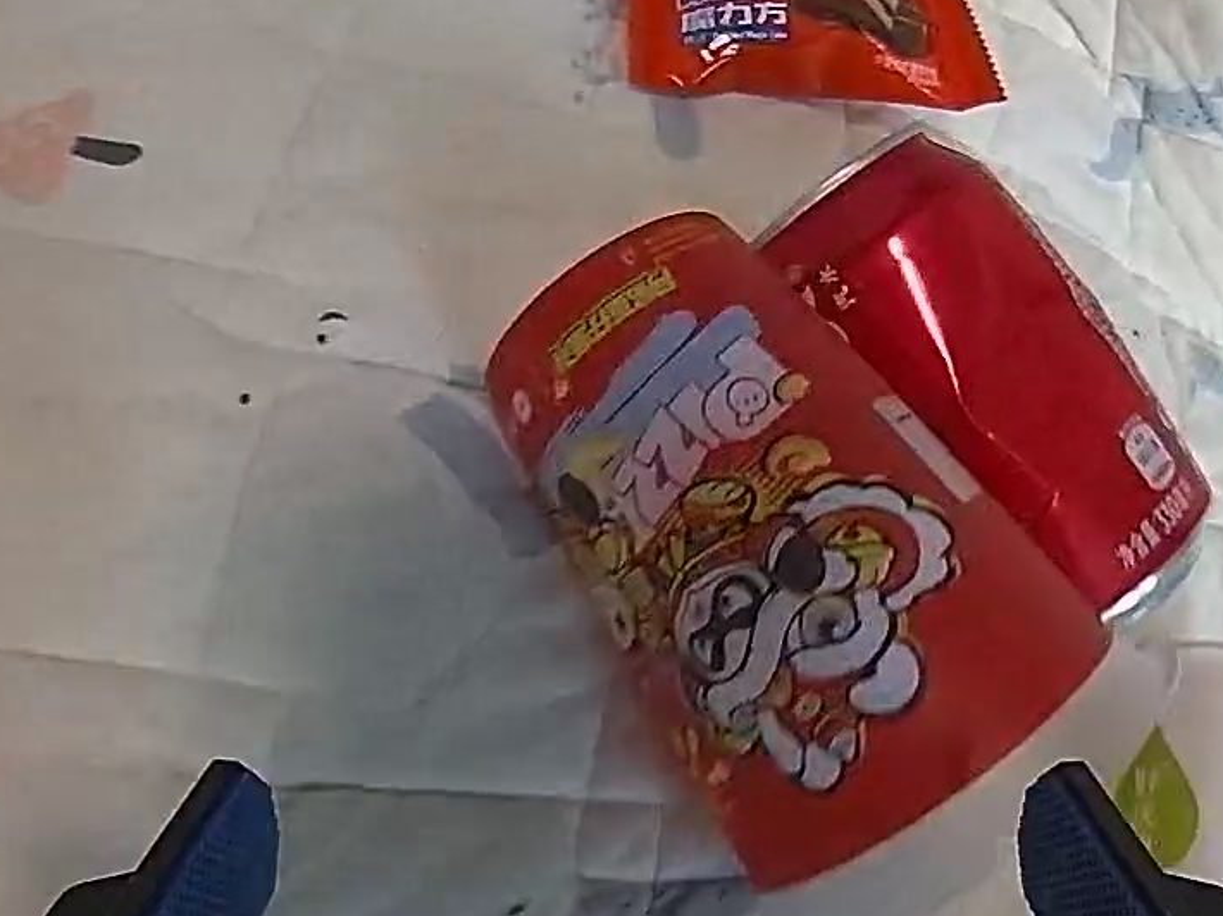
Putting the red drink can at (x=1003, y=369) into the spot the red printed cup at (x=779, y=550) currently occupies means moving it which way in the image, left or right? left
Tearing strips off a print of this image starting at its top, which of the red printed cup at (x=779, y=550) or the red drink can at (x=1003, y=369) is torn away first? the red drink can
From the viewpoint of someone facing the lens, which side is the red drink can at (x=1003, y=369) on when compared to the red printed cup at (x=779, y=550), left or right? left
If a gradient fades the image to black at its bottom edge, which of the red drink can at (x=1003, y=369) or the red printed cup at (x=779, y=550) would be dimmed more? the red printed cup
